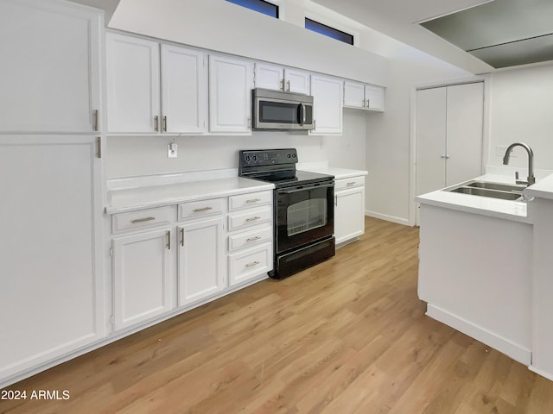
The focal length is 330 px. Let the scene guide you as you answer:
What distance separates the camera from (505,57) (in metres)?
2.98

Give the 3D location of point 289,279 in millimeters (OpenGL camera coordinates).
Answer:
(125, -673, -3053)

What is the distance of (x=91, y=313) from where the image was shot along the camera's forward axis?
1.90 meters

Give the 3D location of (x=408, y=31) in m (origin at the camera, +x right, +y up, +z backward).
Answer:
(0.96, 1.28, -2.39)

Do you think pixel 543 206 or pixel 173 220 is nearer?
pixel 543 206

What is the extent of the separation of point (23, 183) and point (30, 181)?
29 millimetres

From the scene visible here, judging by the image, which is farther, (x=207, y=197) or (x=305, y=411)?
(x=207, y=197)

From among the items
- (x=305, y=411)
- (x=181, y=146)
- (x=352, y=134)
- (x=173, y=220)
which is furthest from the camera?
(x=352, y=134)

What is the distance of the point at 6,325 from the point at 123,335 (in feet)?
2.27

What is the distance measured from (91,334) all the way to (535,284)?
8.24ft

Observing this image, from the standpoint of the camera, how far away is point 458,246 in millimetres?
2158

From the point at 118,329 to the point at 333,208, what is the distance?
229 cm

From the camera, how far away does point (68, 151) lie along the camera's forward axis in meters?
1.73

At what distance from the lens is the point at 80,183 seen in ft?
5.84

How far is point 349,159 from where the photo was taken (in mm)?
4977

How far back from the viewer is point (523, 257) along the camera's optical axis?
1.86 m

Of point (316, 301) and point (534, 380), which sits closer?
point (534, 380)

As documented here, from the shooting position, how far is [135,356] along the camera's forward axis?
6.48 ft

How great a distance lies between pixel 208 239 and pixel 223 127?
104 cm

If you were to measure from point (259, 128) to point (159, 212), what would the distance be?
1390 mm

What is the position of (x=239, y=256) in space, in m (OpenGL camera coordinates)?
(-0.30, -0.41, -2.72)

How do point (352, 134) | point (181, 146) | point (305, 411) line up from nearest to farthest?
point (305, 411)
point (181, 146)
point (352, 134)

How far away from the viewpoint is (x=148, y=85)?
2414 millimetres
